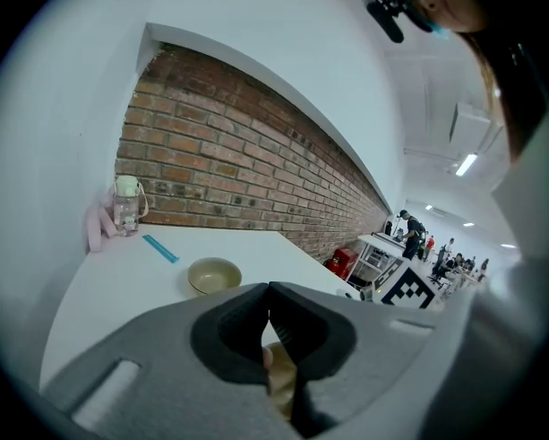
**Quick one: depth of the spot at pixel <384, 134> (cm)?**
116.2

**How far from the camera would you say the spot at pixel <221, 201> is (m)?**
0.572

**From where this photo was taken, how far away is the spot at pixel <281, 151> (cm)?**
65.7

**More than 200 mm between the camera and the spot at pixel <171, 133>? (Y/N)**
Y

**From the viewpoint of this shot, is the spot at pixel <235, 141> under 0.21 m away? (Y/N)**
N

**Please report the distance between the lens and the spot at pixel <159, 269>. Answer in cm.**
26.8

